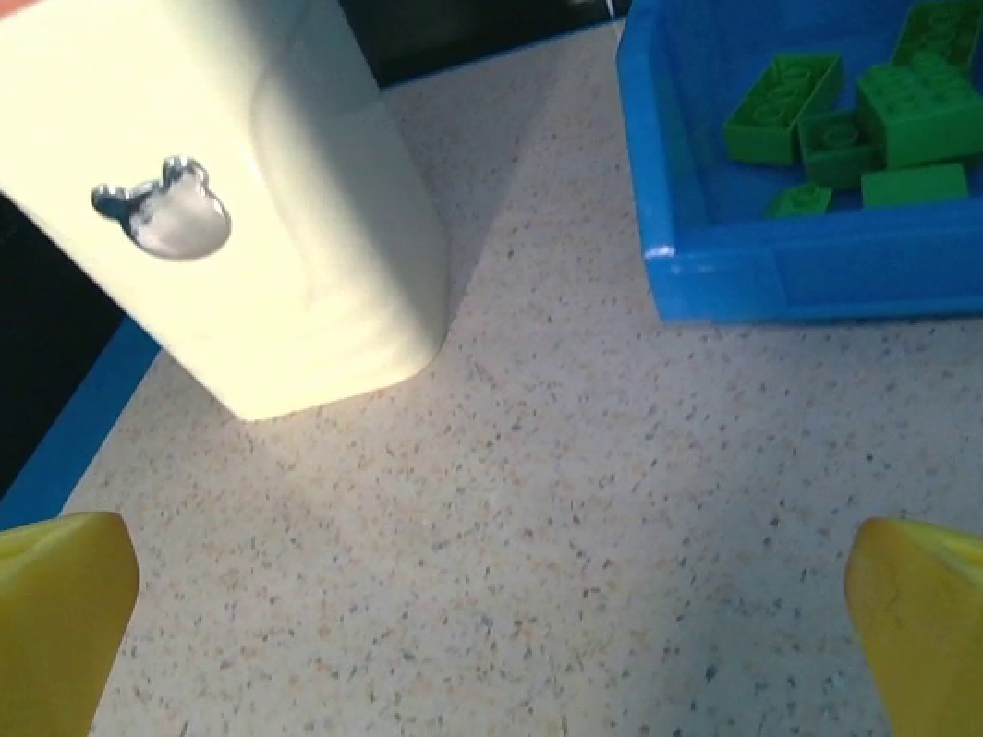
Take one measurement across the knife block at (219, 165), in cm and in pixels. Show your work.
True size ≈ 14.8 cm
Opposite edges: (58, 245), (376, 88)
Size in the image = √((376 - 58)² + (245 - 88)²) = 355 px
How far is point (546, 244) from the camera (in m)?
0.363
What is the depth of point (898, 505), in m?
0.210
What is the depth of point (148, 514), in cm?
33.1
